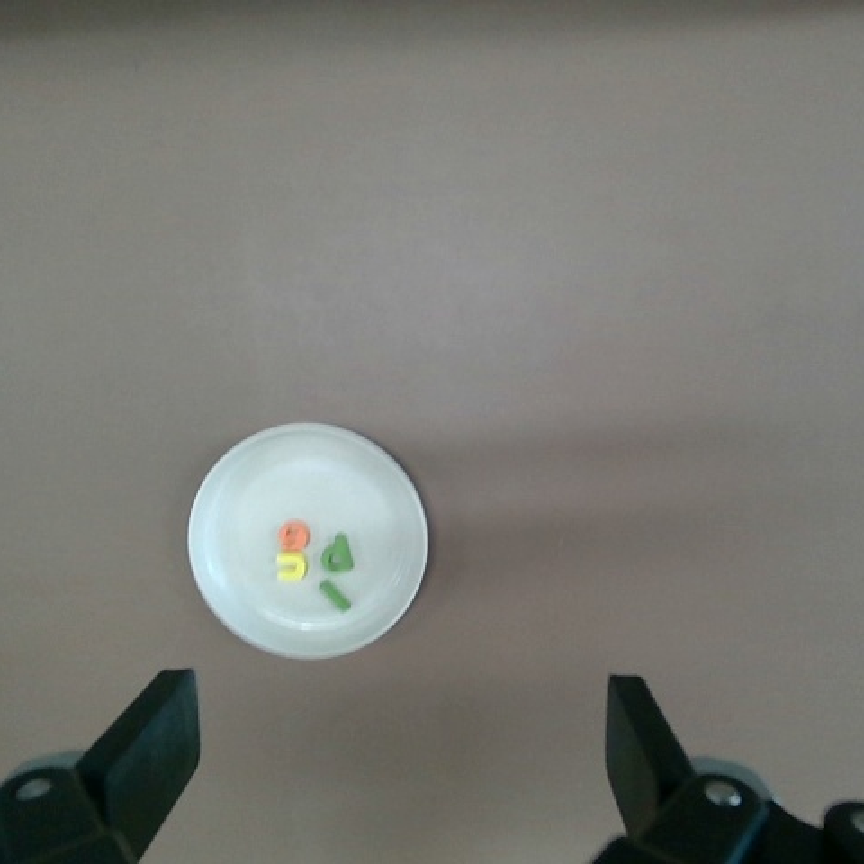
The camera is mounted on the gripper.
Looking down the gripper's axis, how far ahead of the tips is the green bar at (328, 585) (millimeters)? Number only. 422
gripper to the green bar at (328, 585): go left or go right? left
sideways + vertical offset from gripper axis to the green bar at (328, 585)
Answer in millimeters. left: 93 / down: 119
